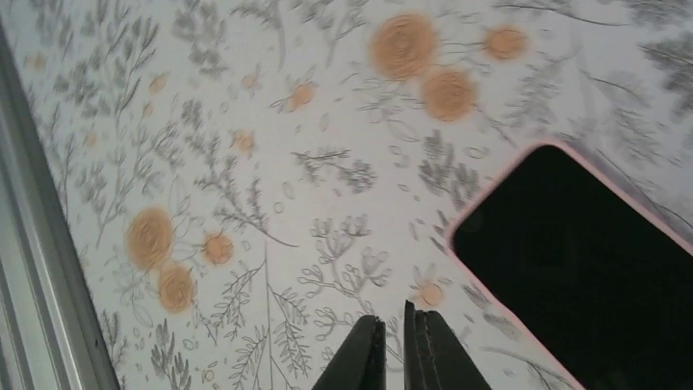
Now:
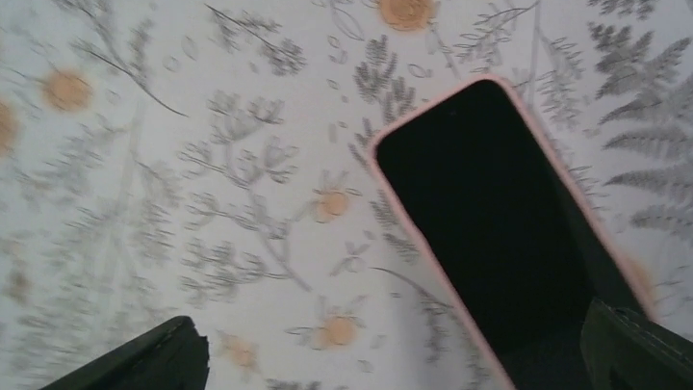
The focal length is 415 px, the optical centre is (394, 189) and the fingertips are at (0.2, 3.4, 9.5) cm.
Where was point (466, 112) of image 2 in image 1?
[530, 183]
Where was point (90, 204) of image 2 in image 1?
[248, 333]
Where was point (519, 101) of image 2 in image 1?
[582, 157]
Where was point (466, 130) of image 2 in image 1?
[534, 199]
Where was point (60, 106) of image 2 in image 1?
[214, 261]
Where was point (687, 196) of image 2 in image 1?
out of view
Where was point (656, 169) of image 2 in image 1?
out of view
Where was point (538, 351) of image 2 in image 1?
out of view
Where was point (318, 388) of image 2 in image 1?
out of view
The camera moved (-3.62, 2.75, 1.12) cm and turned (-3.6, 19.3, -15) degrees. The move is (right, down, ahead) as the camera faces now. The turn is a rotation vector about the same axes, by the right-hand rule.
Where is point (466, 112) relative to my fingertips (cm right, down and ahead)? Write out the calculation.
Same point in image 1: (530, 183)
Lens distortion: small
Corrected for the turn = (530, 183) rotated by (3.6, -19.3, 15) degrees = (388, 174)
Disparity in x = 388 - 466 = -78 px
Pixels from centre = 388 - 394 = -6 px
Depth = (focal length · move right - pixels from centre · move ahead) / disparity = (415 · (-3.62) - (-6) · 1.12) / (-78) = (-1502.3 - (-6.72)) / (-78) = -1495.58 / (-78) = 19.2 cm
Right of the camera = (x - centre x) · depth / focal length = (466 - 394) · 19.2 / 415 = 3.3 cm
Down from the camera = (y - centre y) · depth / focal length = (112 - 189) · 19.2 / 415 = -3.6 cm
Offset = (right, down, depth) - fingertips = (3.3, -3.6, 19.2) - (0.2, 3.4, 9.5) = (3.1, -7.0, 9.7) cm
If I closed now, would that point be between the fingertips? no
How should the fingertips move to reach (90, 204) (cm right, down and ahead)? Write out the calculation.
Same point in image 1: (248, 333)
Lens distortion: small
Corrected for the turn = (248, 333) rotated by (3.6, -19.3, 15) degrees = (29, 261)
Disparity in x = 29 - 90 = -61 px
Pixels from centre = 29 - 394 = -365 px
Depth = (focal length · move right - pixels from centre · move ahead) / disparity = (415 · (-3.62) - (-365) · 1.12) / (-61) = (-1502.3 - (-408.8)) / (-61) = -1093.5 / (-61) = 17.9 cm
Right of the camera ≈ -13.3 cm
Down from the camera ≈ 0.7 cm
Offset = (right, down, depth) - fingertips = (-13.3, 0.7, 17.9) - (0.2, 3.4, 9.5) = (-13.5, -2.7, 8.4) cm
If I closed now, would that point be between the fingertips? no
